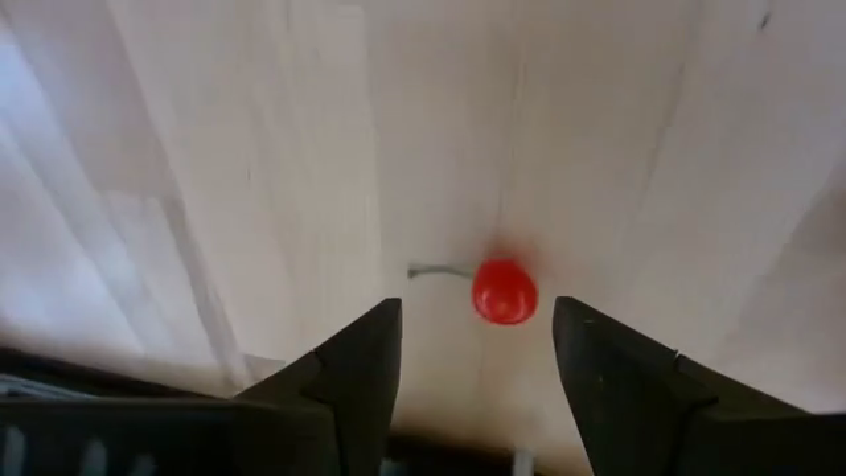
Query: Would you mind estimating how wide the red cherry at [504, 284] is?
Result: 2.4 centimetres
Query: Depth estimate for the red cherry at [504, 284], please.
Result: 15.4 centimetres
